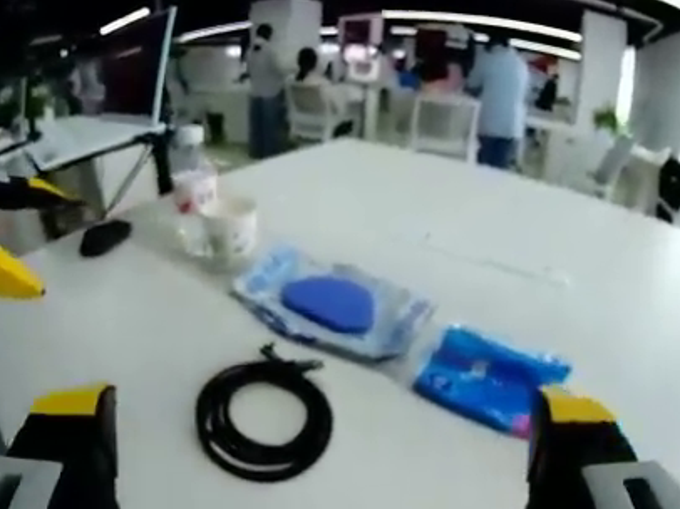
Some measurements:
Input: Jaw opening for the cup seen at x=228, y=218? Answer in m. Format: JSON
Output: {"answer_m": 0.067}
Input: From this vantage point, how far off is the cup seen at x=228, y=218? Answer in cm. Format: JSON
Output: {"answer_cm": 40.8}
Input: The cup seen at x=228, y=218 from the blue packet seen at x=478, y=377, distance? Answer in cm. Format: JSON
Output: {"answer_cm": 31.7}
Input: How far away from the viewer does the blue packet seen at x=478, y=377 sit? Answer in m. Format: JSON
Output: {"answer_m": 0.278}
